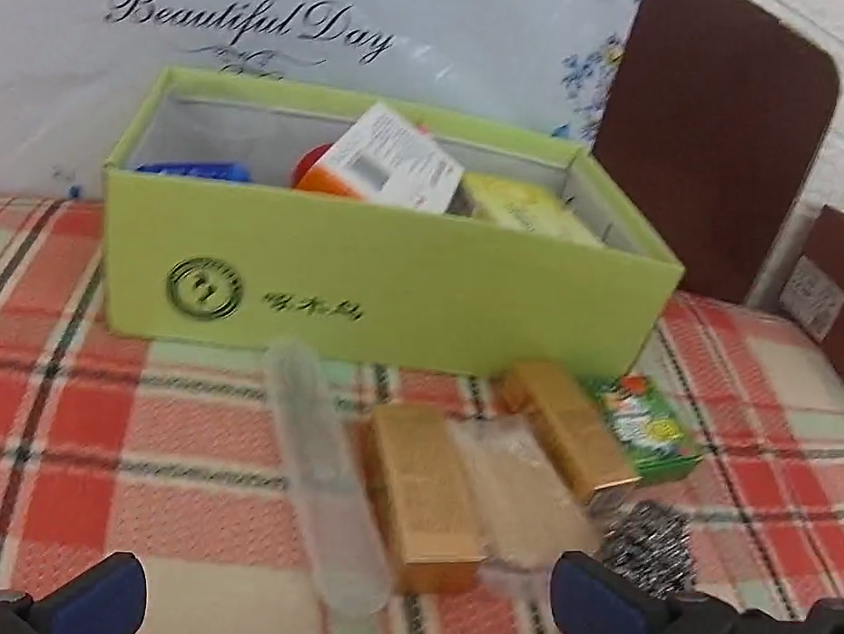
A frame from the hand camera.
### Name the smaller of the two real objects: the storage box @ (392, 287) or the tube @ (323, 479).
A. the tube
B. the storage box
A

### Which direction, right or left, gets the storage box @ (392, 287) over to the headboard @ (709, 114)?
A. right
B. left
A

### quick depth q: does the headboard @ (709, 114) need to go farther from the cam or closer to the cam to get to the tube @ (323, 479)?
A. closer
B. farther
A

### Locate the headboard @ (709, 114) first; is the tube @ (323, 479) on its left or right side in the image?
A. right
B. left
B

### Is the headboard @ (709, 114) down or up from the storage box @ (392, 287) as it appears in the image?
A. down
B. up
B

